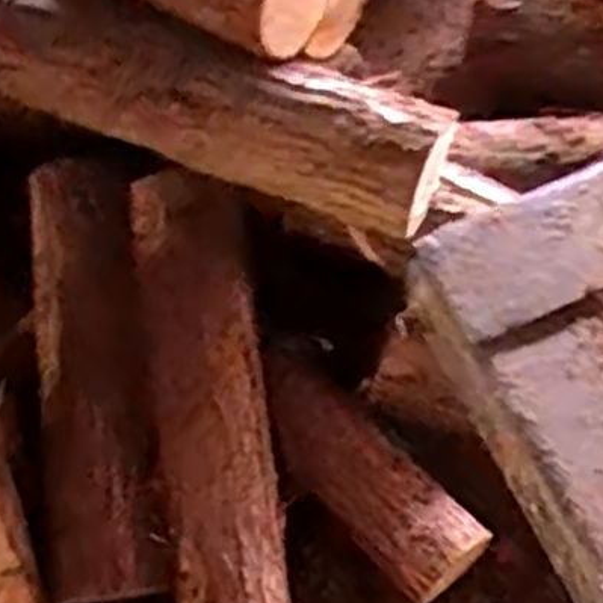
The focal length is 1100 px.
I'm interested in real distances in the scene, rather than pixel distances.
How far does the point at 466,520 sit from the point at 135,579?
0.375m

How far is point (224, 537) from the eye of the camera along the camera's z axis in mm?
1179

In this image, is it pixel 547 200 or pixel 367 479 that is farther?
pixel 367 479

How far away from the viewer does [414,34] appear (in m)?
1.651

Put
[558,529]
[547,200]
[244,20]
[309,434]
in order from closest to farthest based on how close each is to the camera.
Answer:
[558,529]
[547,200]
[244,20]
[309,434]

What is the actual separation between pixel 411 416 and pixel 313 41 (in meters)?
0.439

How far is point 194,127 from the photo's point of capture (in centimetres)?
119.5

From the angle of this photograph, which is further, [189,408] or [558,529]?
[189,408]

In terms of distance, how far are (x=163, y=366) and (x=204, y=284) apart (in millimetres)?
101

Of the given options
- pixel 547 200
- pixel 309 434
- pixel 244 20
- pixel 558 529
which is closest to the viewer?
pixel 558 529

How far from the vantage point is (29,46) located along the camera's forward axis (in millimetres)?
1202

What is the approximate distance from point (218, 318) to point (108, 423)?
171mm

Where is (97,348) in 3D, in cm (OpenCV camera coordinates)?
(-23.5, 5.5, 127.5)

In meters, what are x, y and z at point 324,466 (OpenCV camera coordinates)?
(0.025, 0.184, 1.216)

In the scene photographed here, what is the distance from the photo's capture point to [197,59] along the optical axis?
3.859 ft

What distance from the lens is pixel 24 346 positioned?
1.331 meters

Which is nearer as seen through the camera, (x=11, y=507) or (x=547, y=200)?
(x=547, y=200)

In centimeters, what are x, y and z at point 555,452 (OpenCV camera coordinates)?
(10.4, 6.2, 44.3)

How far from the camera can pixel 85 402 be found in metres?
1.261

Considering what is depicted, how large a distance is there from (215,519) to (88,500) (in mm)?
143

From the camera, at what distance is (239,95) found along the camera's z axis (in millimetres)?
1177

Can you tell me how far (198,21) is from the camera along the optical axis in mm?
1108

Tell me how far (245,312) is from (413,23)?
619 mm
